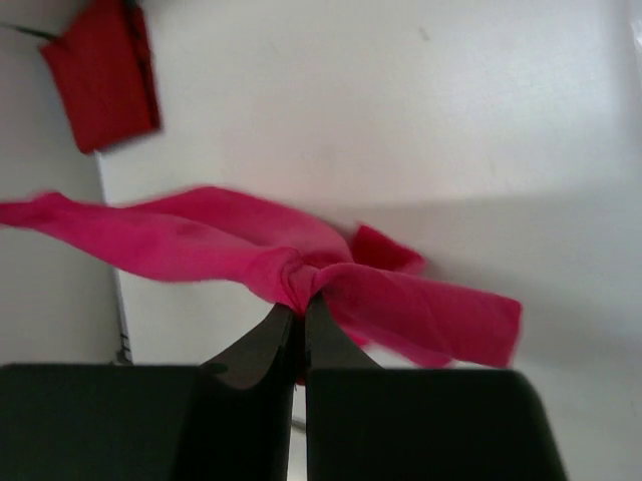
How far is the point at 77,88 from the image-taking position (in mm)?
735

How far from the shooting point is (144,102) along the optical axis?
651 millimetres

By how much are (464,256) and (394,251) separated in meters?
0.076

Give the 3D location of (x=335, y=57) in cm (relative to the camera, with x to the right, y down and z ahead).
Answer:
(1.7, -22.4, 46.3)

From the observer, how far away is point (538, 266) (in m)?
0.375

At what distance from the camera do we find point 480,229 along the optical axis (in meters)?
0.400

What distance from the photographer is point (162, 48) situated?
64.4 centimetres

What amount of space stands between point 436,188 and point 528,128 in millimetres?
102

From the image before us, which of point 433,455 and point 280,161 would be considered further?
point 280,161

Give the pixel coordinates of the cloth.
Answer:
(231, 246)

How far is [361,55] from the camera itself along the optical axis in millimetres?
444

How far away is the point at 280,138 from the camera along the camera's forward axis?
1.742 ft

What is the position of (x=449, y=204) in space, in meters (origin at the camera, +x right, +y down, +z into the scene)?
(0.136, -0.044, 0.415)

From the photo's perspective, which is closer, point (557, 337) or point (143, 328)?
point (557, 337)

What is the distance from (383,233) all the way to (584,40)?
0.841ft

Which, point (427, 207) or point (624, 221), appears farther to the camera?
point (427, 207)

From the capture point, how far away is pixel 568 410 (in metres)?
0.380

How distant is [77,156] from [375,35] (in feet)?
2.425
